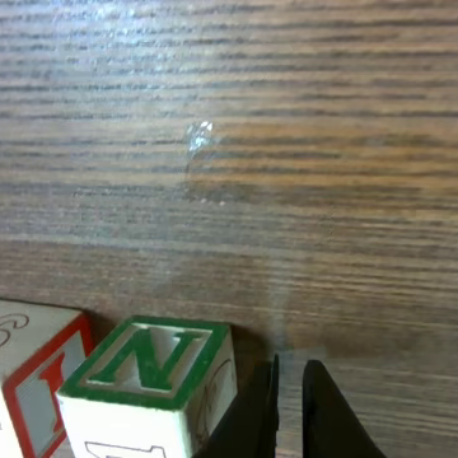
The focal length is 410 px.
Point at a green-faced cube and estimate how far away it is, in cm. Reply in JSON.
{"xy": [145, 396], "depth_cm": 8.2}
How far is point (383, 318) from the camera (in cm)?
9.7
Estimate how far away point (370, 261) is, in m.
0.092
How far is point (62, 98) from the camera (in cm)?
9.1
